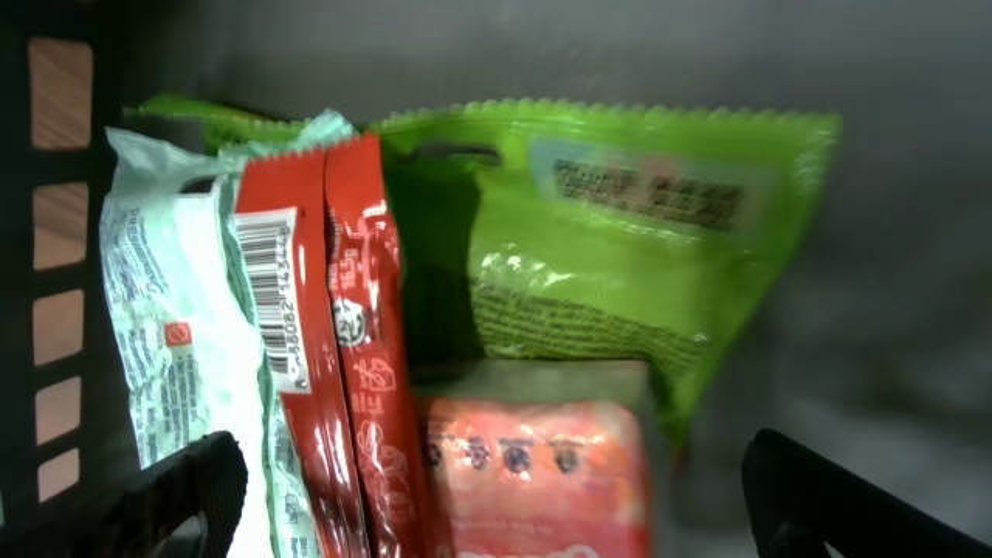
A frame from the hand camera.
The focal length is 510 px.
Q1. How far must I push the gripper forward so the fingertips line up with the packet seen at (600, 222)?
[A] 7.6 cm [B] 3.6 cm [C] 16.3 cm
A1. B

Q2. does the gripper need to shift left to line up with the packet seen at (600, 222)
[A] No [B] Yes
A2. A

